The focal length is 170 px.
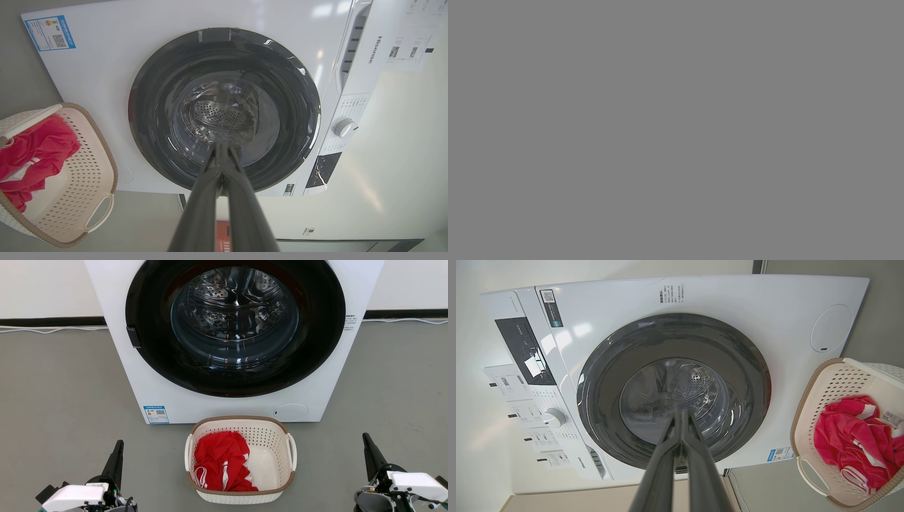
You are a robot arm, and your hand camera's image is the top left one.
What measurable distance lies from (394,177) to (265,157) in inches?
31.43

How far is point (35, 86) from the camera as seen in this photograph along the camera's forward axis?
0.410 m

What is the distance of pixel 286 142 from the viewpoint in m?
0.459

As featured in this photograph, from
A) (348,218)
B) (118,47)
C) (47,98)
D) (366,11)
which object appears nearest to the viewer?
(366,11)

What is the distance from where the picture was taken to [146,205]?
0.951 m

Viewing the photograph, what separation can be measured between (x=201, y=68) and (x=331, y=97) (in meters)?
0.319

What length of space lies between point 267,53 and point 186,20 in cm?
17.3

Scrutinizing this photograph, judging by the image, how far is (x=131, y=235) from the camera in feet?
2.697

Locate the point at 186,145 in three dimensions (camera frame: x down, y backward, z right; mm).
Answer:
(75, -526, -115)

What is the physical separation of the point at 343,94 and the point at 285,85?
6.09 inches

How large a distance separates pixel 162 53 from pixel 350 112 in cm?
47.5

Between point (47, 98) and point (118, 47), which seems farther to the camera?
point (47, 98)

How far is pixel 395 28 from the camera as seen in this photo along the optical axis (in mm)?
331

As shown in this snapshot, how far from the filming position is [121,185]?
65.6cm

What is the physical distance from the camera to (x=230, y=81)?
421mm

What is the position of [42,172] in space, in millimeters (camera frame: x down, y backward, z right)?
(115, -361, -401)

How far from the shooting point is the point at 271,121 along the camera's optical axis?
1.505ft

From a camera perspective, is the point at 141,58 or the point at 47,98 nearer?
the point at 141,58

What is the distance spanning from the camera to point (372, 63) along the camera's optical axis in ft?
1.211

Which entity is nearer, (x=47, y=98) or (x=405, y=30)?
(x=405, y=30)

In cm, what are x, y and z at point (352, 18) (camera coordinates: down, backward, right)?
(-20.1, -32.4, 25.1)

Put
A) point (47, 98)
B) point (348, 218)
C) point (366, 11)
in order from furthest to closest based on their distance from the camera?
point (348, 218), point (47, 98), point (366, 11)

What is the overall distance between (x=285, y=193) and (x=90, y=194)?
0.619 meters
